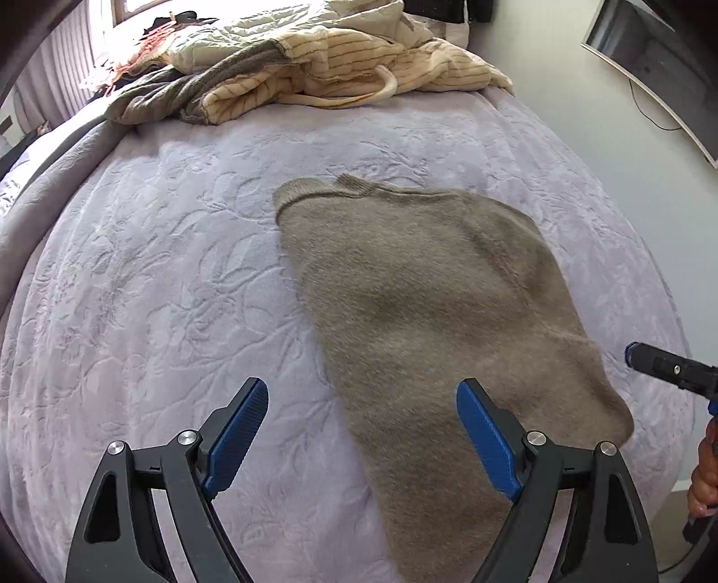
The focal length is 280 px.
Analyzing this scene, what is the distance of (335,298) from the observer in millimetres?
189

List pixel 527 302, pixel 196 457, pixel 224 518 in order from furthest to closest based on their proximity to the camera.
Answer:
pixel 527 302 → pixel 224 518 → pixel 196 457

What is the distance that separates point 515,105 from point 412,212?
20.47 inches

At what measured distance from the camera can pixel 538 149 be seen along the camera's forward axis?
1.114 ft

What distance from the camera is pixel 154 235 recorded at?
0.710 feet

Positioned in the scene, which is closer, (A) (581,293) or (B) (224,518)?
(B) (224,518)

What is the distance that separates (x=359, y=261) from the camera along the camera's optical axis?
0.197 meters

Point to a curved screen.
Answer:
(663, 58)

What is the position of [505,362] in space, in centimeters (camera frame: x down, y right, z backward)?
(3.9, 10.1, -17.2)

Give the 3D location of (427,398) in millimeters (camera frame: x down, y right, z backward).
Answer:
(54, 39, -154)

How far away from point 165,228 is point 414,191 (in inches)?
9.73

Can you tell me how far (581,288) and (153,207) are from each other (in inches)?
19.10

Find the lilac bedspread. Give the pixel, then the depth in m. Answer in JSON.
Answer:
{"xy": [157, 268], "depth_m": 0.205}

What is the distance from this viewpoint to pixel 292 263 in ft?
0.668

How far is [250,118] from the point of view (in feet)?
0.983

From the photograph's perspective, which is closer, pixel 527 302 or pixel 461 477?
pixel 461 477

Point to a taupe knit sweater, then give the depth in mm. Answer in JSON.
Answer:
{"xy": [417, 305], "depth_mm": 184}

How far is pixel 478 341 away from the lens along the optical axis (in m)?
0.178

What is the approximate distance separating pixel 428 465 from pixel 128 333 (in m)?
0.256

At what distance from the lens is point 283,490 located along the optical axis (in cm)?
14.8
